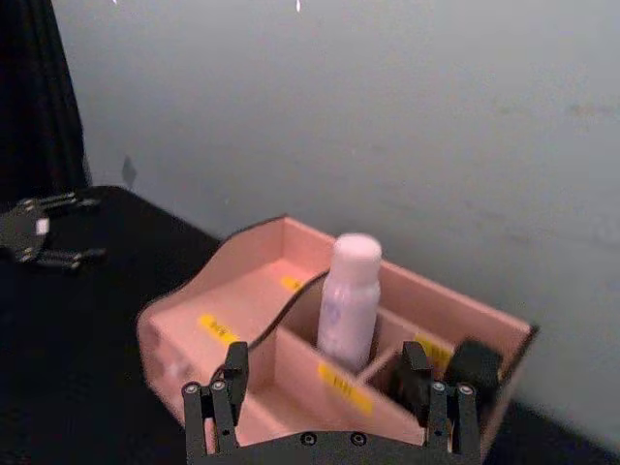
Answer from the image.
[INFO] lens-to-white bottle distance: 0.280 meters
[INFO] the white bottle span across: 0.041 meters
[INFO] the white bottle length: 0.103 meters
